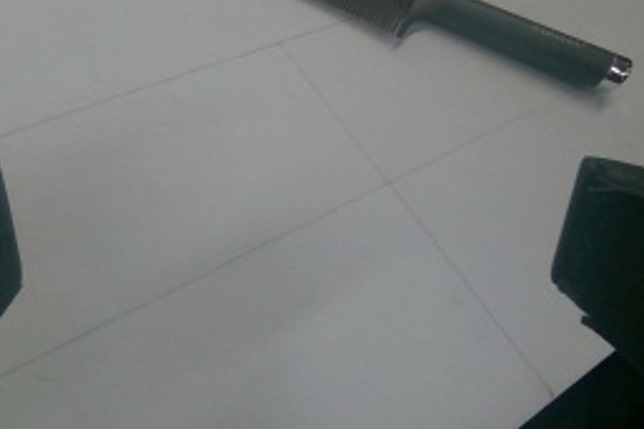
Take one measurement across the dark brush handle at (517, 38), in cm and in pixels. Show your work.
Actual size ≈ 11.1 cm
Edge pixels: (419, 1), (622, 79)
Size in pixels = √((622 − 419)² + (79 − 1)²) = 217 px
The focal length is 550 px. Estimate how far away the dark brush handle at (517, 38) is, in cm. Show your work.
Distance from the camera = focal length × actual size / size in pixels = 550 × 11.1 / 217 = 28.1 cm
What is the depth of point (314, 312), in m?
0.212
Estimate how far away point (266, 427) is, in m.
0.189
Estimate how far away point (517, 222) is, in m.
0.247
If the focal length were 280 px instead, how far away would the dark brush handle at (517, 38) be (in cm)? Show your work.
Distance from the camera = focal length × actual size / size in pixels = 280 × 11.1 / 217 = 14.3 cm
